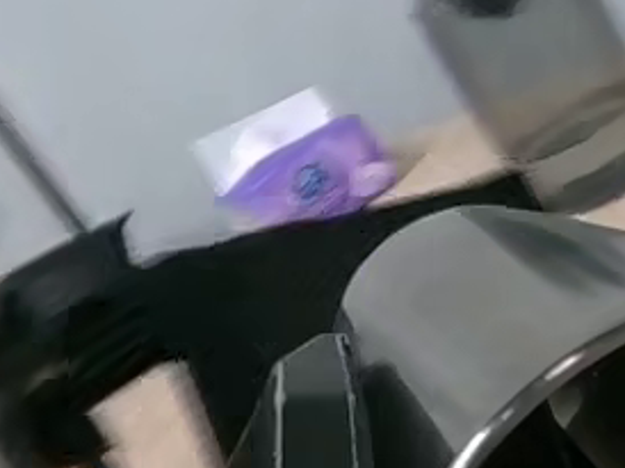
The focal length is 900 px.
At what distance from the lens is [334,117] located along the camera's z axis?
0.739 metres

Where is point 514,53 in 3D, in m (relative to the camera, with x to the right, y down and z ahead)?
(0.098, -0.087, 0.446)

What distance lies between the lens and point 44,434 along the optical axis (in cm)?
23.9

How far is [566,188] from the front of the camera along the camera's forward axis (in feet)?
1.540

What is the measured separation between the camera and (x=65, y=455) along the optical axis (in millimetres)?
243

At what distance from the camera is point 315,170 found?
69.9 centimetres

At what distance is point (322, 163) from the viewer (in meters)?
0.700

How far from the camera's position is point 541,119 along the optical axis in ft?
1.504

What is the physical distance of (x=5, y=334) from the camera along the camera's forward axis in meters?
0.238

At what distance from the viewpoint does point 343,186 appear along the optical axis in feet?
2.310
